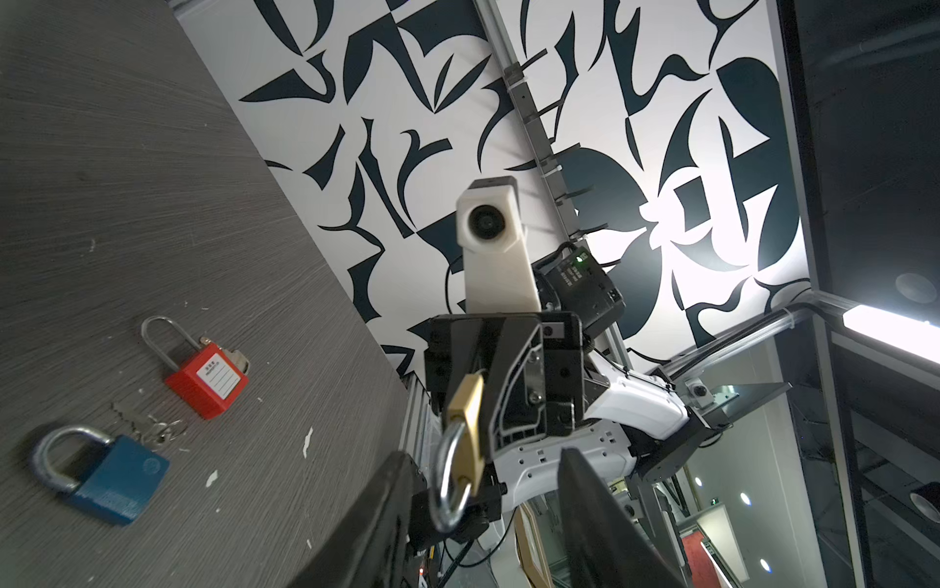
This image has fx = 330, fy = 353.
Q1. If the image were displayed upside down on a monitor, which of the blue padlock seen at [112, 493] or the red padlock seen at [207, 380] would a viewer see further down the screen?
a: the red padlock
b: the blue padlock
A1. a

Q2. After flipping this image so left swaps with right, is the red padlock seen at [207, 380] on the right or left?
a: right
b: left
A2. a

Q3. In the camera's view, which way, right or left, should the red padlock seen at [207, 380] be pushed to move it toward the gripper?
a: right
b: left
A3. a

